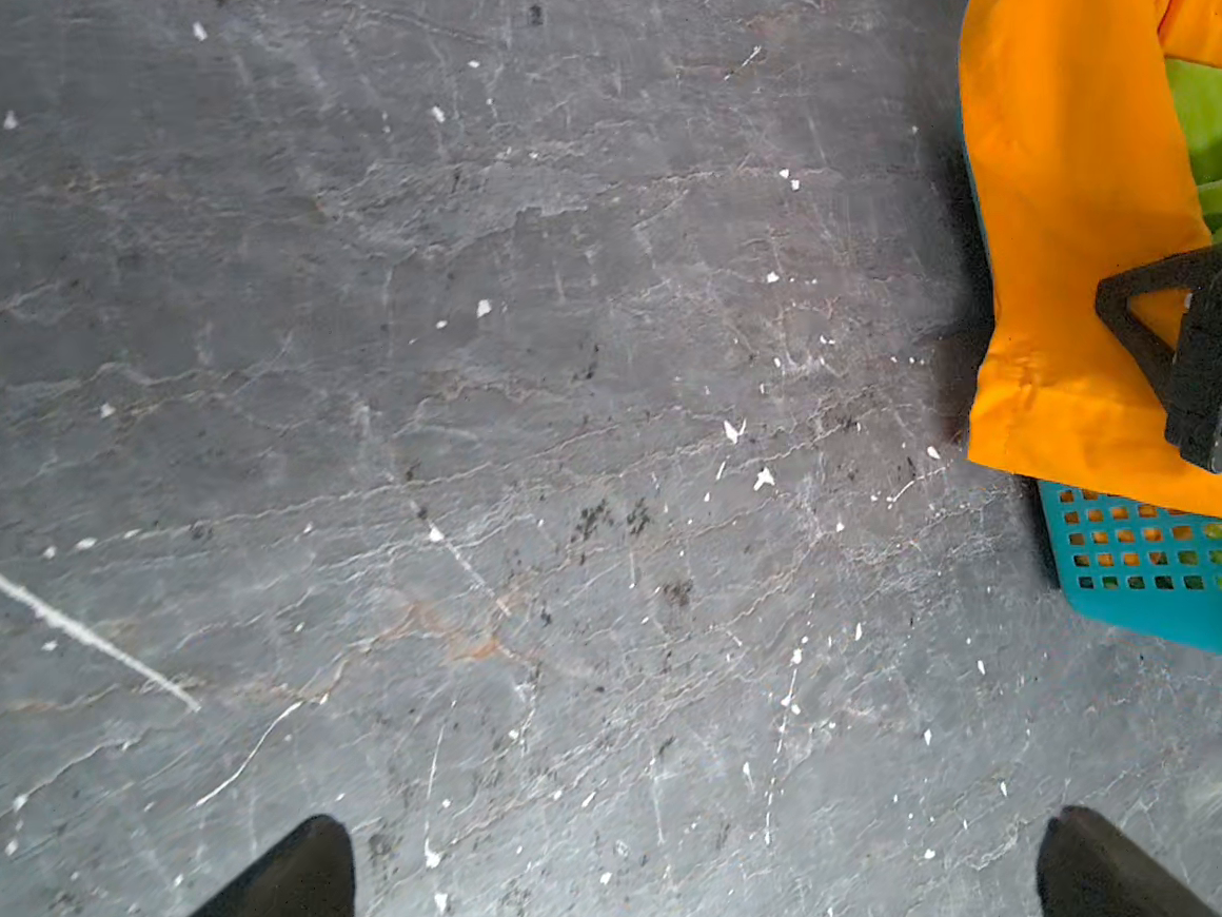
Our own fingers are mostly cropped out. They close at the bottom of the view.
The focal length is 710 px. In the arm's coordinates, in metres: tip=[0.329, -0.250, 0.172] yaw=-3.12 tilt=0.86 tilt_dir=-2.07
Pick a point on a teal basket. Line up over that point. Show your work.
Teal basket: pixel (1161, 573)
Where the gripper would land: (440, 751)
Gap right in the image ≈ 0.316 m
Gap up in the image ≈ 0.064 m
Image right, in the arm's axes = (cos(yaw), sin(yaw)) = (cos(-3.12), sin(-3.12)) = (-1.000, -0.022)
Image up, in the arm's axes = (-sin(yaw), cos(yaw)) = (0.022, -1.000)
Move = gap right · image right + gap up · image up = 0.316 · (-1.000, -0.022) + 0.064 · (0.022, -1.000) = (-0.315, -0.071) m
Goal = tip + move = (0.329, -0.250) + (-0.315, -0.071) = (0.014, -0.321) m
Distance to move = √((-0.315)² + (-0.071)²) = 0.323 m
Already lined up (within 0.02 m)? 0.323 ≥ 0.02, so no
